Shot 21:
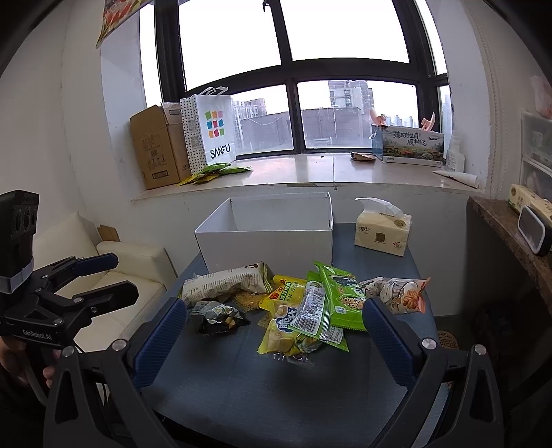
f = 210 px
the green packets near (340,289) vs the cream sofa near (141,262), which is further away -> cream sofa
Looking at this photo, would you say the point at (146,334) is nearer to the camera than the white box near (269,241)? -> Yes.
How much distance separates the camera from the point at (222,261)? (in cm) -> 46.4
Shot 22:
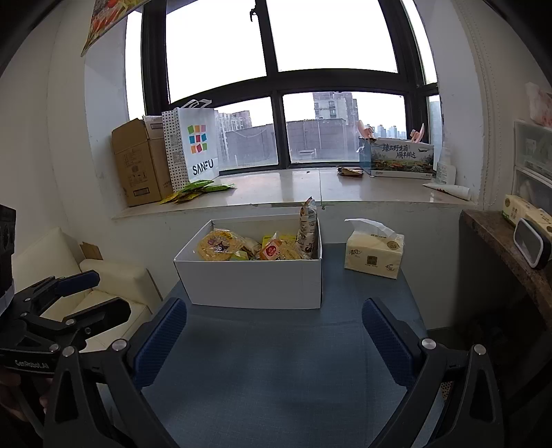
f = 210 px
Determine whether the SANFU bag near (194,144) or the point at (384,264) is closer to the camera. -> point at (384,264)
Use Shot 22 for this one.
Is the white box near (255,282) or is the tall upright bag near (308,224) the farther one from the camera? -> tall upright bag
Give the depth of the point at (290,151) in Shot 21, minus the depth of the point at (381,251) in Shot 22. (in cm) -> 68.3
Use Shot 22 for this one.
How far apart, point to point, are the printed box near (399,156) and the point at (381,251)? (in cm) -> 53.6
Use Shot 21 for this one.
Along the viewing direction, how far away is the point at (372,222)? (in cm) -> 46.0
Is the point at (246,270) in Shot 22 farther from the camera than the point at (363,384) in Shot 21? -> Yes.
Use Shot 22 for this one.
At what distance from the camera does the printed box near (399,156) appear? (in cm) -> 70.2
